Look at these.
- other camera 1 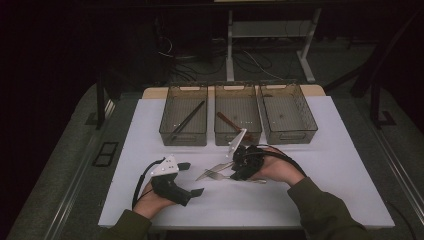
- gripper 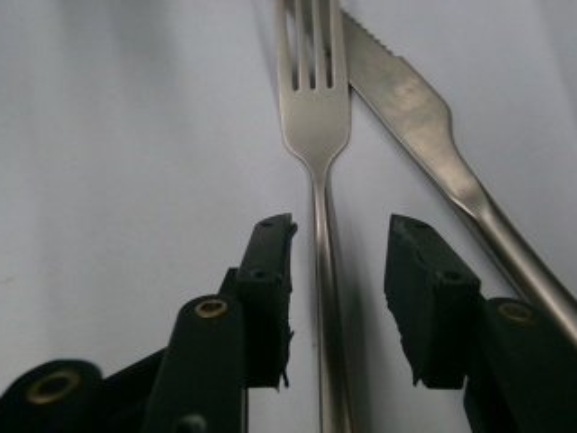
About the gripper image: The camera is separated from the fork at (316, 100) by 131 mm.
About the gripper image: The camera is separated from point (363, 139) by 129 mm.
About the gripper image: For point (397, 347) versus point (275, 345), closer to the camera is point (275, 345).
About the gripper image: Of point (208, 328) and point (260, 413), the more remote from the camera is point (260, 413).
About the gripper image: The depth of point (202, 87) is 136 mm.
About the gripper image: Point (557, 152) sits 124 mm from the camera.
